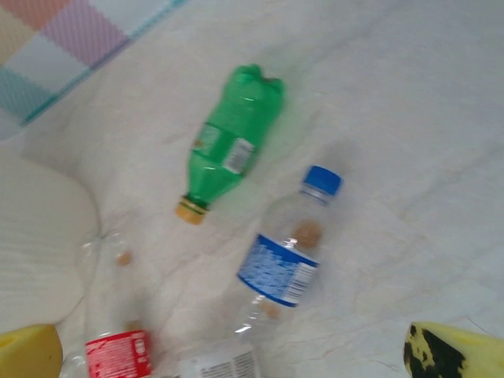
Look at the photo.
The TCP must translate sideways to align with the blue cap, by 0.073 metres right.
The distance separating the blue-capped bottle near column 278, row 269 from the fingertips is 0.177 metres.
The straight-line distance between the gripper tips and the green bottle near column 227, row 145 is 0.242 metres.
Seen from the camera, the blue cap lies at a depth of 0.279 metres.
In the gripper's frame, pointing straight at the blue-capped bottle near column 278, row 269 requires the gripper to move down.
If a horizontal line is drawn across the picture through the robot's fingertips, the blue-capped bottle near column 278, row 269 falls above it.
